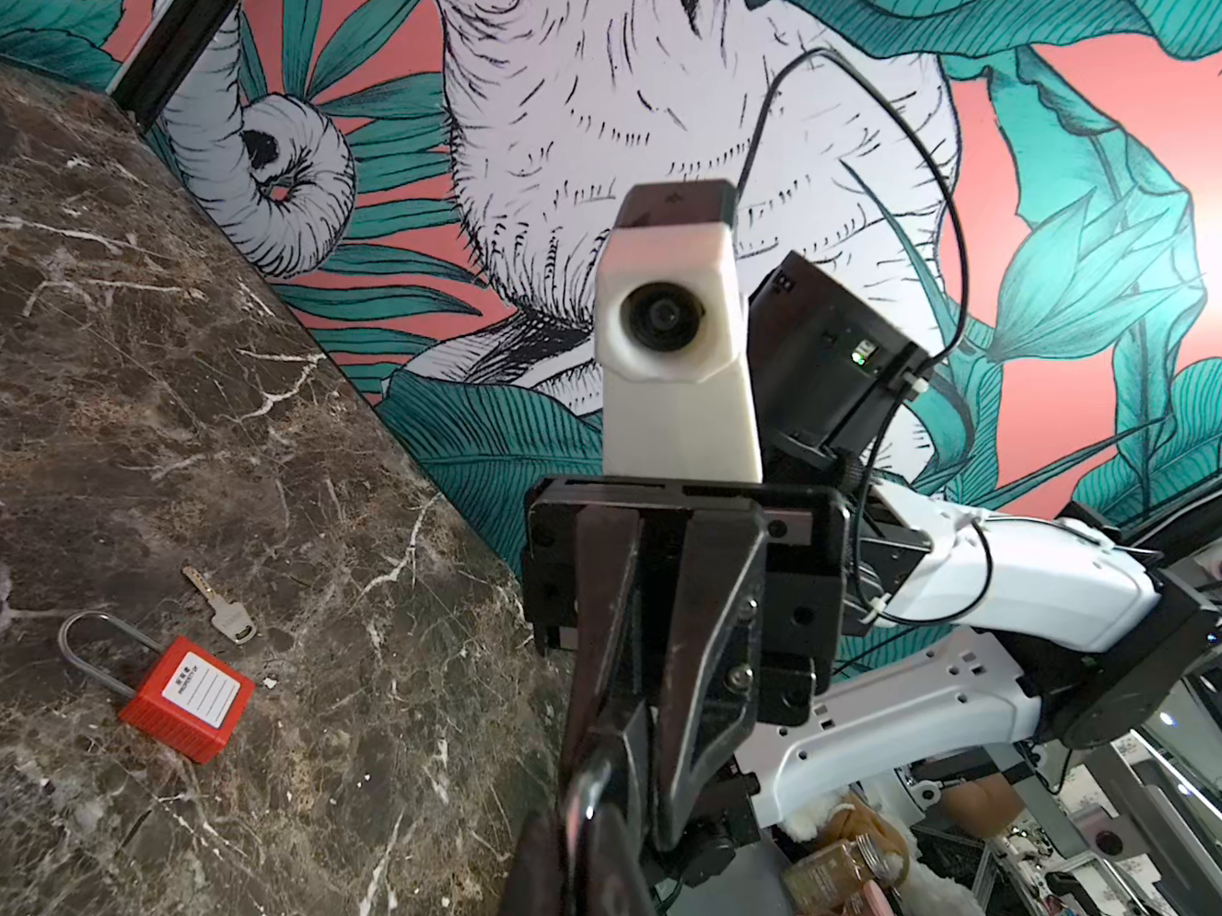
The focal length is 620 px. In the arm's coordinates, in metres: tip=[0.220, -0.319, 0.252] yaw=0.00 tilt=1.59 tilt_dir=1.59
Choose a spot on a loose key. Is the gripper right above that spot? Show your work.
Loose key: pixel (220, 608)
Going straight down, the gripper lands: below the picture
Error right in the picture ~ -0.042 m
Error up in the picture ~ 0.238 m
Picture right, in the arm's axes = (cos(yaw), sin(yaw)) = (cos(0.00), sin(0.00)) = (1.000, 0.000)
Picture up, in the arm's axes = (-sin(yaw), cos(yaw)) = (0.000, 1.000)
Move = error right * picture right + error up * picture up = -0.042 * (1.000, 0.000) + 0.238 * (0.000, 1.000) = (-0.042, 0.238) m
Goal = tip + move = (0.220, -0.319) + (-0.042, 0.238) = (0.178, -0.081) m
Length of the move = sqrt((-0.042)**2 + 0.238**2) = 0.242 m
Lined up (within 0.02 m)? 0.242 >= 0.02, so no
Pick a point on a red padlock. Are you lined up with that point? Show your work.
Red padlock: pixel (188, 701)
Going straight down, the gripper lands: below the picture
Error right in the picture ~ -0.029 m
Error up in the picture ~ 0.165 m
Picture right, in the arm's axes = (cos(yaw), sin(yaw)) = (cos(0.00), sin(0.00)) = (1.000, 0.000)
Picture up, in the arm's axes = (-sin(yaw), cos(yaw)) = (0.000, 1.000)
Move = error right * picture right + error up * picture up = -0.029 * (1.000, 0.000) + 0.165 * (0.000, 1.000) = (-0.029, 0.165) m
Goal = tip + move = (0.220, -0.319) + (-0.029, 0.165) = (0.191, -0.154) m
Length of the move = sqrt((-0.029)**2 + 0.165**2) = 0.168 m
Lined up (within 0.02 m)? 0.168 >= 0.02, so no
